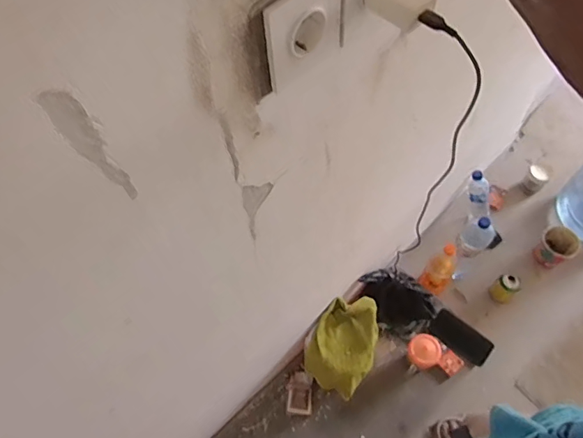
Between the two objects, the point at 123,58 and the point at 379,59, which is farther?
the point at 379,59

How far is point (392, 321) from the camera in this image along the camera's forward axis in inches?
48.69

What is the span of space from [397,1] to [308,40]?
0.08 metres

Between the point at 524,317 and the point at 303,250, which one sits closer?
the point at 303,250

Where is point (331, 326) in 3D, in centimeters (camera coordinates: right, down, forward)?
(9.8, 26.1, 110.1)

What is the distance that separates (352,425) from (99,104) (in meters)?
1.07

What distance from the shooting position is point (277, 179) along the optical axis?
53.8 centimetres

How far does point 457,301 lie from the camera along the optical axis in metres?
1.37

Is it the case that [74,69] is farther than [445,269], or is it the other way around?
[445,269]

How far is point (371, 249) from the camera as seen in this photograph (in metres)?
0.96

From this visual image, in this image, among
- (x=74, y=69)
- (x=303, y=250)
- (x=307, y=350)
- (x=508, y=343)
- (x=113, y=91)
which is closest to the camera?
(x=74, y=69)

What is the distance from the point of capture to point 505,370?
1258 millimetres

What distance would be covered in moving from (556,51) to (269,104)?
0.24 metres

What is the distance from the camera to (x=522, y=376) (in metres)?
1.24

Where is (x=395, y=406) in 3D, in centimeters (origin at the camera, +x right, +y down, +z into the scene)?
(26.7, 48.4, 116.4)

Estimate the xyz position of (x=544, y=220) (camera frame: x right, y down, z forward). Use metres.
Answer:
(0.808, 0.003, 1.444)

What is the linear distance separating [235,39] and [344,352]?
877 mm

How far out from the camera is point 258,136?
45.6cm

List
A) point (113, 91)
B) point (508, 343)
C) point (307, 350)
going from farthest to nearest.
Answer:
point (508, 343) > point (307, 350) > point (113, 91)

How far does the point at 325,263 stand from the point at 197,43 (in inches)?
22.40

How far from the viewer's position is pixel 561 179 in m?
1.54

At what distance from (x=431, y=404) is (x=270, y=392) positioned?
42.5cm

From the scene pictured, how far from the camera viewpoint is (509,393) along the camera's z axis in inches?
48.56
